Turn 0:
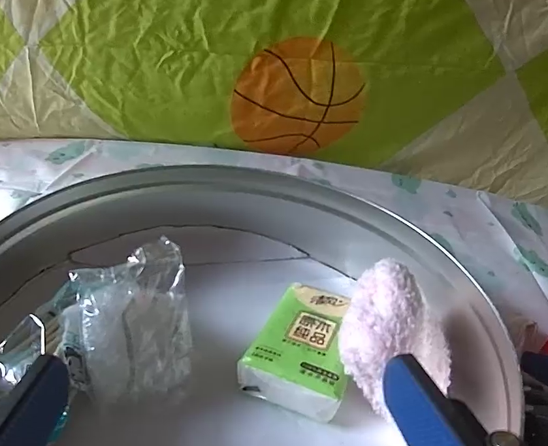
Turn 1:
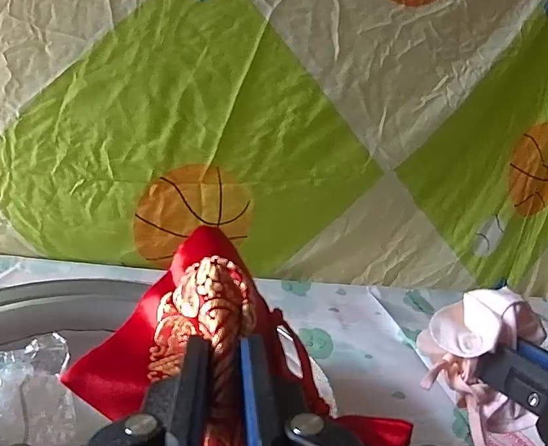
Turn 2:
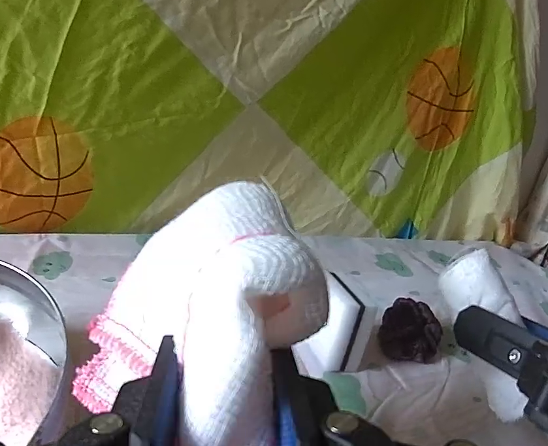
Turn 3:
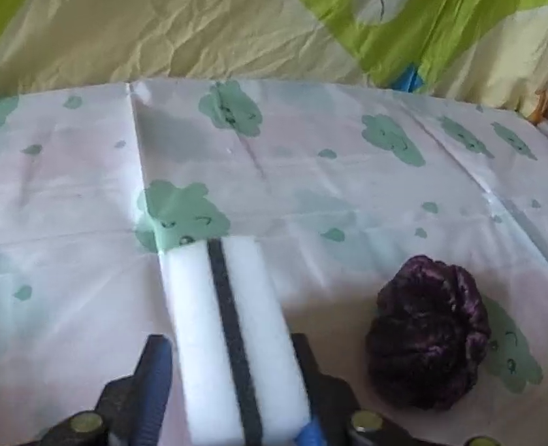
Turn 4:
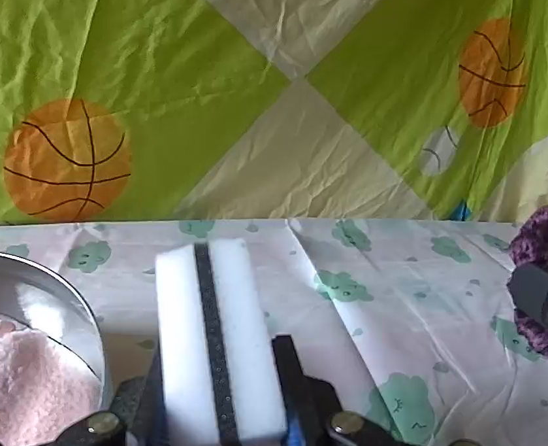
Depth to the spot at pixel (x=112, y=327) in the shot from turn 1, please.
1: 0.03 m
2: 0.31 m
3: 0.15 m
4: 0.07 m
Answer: 2: 0.31 m
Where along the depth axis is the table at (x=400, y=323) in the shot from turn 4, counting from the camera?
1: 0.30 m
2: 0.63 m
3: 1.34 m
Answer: 1: 0.30 m
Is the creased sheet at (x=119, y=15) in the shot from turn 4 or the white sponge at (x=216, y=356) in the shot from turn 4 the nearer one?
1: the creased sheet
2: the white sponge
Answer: 2: the white sponge
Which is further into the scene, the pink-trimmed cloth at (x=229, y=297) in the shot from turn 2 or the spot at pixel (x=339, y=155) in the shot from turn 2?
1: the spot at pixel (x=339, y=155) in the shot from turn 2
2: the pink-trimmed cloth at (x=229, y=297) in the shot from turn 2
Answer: 1: the spot at pixel (x=339, y=155) in the shot from turn 2
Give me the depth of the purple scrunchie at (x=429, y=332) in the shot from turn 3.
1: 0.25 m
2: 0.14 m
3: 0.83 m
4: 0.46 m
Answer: 2: 0.14 m
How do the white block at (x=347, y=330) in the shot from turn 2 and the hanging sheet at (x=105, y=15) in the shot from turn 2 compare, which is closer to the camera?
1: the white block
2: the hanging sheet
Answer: 1: the white block
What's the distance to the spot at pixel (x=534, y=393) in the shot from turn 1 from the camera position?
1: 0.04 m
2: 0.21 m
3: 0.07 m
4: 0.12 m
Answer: 4: 0.12 m
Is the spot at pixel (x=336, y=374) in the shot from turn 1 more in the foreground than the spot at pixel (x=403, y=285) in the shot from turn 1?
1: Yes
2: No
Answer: 1: Yes
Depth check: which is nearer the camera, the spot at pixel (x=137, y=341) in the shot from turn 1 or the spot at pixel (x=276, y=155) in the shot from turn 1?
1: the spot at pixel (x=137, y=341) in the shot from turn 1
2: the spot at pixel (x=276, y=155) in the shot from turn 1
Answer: 1: the spot at pixel (x=137, y=341) in the shot from turn 1
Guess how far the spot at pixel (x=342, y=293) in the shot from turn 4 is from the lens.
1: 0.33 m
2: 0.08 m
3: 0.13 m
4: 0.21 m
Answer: 1: 0.33 m
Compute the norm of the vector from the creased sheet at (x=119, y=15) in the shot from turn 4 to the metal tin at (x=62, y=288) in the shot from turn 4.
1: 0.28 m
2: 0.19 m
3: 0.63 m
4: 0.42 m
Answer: 1: 0.28 m
